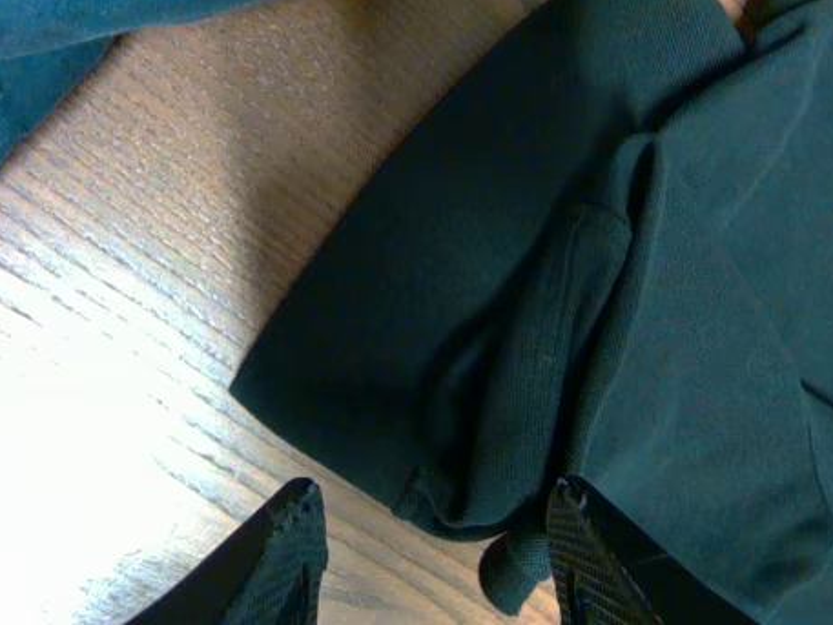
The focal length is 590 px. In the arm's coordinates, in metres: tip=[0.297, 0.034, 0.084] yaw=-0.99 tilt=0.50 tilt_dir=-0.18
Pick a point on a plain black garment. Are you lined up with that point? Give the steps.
Plain black garment: at (655, 288)
Going straight down, the gripper lands at: (327, 378)
Gap right in the picture ≈ 0.109 m
Gap up in the picture ≈ 0.026 m
Picture right, in the arm's axes = (cos(yaw), sin(yaw)) = (cos(-0.99), sin(-0.99)) = (0.549, -0.836)
Picture up, in the arm's axes = (-sin(yaw), cos(yaw)) = (0.836, 0.549)
Move = gap right × picture right + gap up × picture up = 0.109 × (0.549, -0.836) + 0.026 × (0.836, 0.549) = (0.082, -0.077) m
Goal = tip + move = (0.297, 0.034) + (0.082, -0.077) = (0.379, -0.043) m
Distance to move = √(0.082² + (-0.077)²) = 0.112 m
Lined up (within 0.02 m)? 0.112 ≥ 0.02, so no
